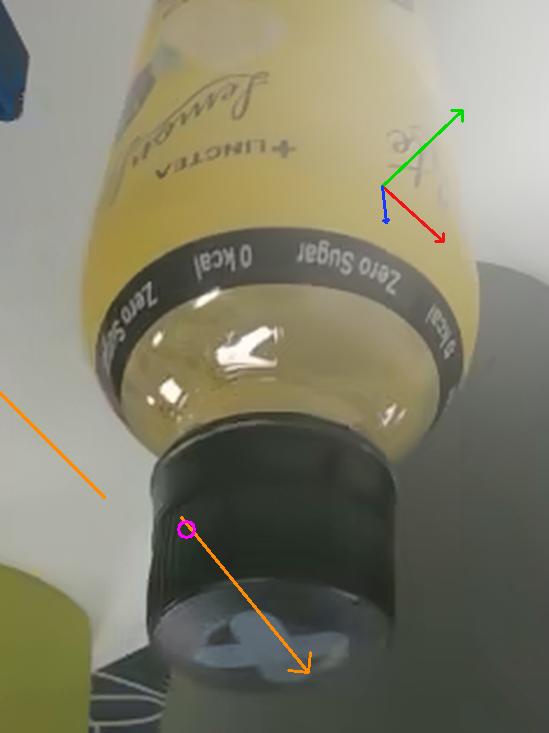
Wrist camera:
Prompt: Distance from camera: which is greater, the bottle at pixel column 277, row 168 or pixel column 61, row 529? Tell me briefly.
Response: Pixel column 61, row 529, it's more distant.

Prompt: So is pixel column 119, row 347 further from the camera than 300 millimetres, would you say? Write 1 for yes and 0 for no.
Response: 0

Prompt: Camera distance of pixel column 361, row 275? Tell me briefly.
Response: It's 122 millimetres away.

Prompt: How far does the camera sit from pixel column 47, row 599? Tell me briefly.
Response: That's 495 millimetres.

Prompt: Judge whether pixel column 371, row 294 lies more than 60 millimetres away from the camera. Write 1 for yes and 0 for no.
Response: 1

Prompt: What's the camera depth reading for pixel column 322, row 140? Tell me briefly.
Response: Its depth is about 128 millimetres.

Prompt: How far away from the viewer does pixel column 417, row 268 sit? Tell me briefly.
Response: Its depth is about 125 millimetres.

